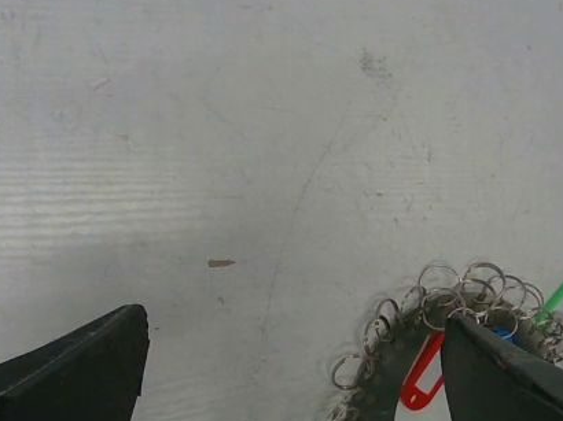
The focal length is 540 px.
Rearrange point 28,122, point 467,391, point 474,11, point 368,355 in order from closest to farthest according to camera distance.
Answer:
point 467,391 → point 28,122 → point 368,355 → point 474,11

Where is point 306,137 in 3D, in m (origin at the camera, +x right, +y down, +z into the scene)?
(0.013, -0.035, 0.269)

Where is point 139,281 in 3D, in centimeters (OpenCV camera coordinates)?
(-6.2, 3.2, 23.8)

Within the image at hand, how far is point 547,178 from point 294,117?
165 millimetres

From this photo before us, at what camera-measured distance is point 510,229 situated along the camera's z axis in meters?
0.308

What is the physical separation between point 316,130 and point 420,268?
0.092 m

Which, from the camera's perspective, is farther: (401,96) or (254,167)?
(401,96)

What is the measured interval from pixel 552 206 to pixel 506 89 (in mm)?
76

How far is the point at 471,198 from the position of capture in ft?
0.986

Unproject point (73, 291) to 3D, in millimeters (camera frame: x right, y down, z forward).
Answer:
(-87, 34, 229)

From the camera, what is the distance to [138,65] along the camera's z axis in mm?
245

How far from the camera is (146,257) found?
24.0 centimetres

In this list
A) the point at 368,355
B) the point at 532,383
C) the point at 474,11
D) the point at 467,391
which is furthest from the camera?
the point at 474,11

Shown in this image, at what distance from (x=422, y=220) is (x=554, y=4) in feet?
0.537

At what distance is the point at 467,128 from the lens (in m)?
0.302

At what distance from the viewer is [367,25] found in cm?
28.5

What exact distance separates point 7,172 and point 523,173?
0.883 feet

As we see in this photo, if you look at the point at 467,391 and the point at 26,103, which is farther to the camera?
the point at 26,103

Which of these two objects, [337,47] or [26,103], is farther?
[337,47]

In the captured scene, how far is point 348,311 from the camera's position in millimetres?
270

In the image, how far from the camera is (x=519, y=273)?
0.309m

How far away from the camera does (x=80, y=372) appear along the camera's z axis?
10.8 cm
